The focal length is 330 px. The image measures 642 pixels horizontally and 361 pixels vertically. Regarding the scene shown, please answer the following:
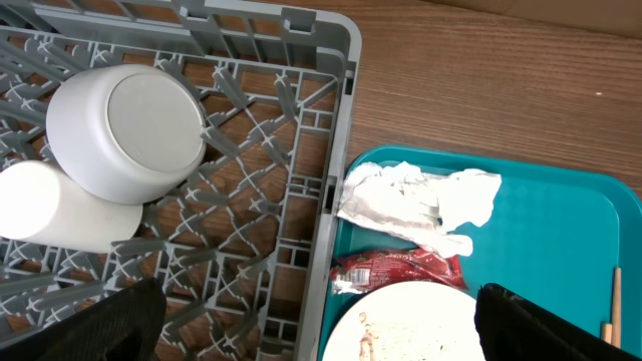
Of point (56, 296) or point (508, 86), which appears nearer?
point (56, 296)

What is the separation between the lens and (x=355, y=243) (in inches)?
13.32

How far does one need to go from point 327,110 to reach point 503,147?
0.196 m

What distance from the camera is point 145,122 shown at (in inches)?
9.81

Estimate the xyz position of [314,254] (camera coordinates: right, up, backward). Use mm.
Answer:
(-6, -54, -243)

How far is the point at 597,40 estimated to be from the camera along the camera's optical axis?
1.208ft

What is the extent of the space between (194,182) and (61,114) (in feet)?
0.420

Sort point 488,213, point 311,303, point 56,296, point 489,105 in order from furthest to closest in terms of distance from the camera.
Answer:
point 489,105, point 488,213, point 56,296, point 311,303

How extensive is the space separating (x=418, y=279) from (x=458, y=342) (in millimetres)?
71

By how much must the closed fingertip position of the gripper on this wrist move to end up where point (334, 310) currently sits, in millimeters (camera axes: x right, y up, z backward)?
(13, -94, -226)

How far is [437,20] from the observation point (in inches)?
14.87

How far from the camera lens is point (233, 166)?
0.348m

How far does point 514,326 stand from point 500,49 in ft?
1.249

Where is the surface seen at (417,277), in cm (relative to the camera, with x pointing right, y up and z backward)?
(9.3, -9.4, -31.6)

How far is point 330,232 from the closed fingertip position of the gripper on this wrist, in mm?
153

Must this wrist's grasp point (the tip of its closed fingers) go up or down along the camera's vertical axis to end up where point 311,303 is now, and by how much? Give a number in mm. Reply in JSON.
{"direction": "down", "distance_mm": 55}

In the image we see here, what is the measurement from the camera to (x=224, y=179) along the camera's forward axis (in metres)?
0.347

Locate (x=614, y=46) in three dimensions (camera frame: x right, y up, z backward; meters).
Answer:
(0.332, 0.153, -0.367)

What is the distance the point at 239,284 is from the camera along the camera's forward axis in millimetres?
324

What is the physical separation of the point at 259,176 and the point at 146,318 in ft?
0.854

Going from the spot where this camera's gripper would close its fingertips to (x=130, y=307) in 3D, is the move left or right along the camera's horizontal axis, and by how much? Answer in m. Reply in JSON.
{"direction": "left", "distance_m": 0.046}

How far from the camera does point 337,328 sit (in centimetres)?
30.9

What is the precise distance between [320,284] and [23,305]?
0.976 feet

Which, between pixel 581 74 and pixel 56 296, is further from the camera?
pixel 581 74

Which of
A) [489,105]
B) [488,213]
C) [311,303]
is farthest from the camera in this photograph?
[489,105]

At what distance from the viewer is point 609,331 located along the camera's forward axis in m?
0.317

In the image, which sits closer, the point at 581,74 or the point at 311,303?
the point at 311,303
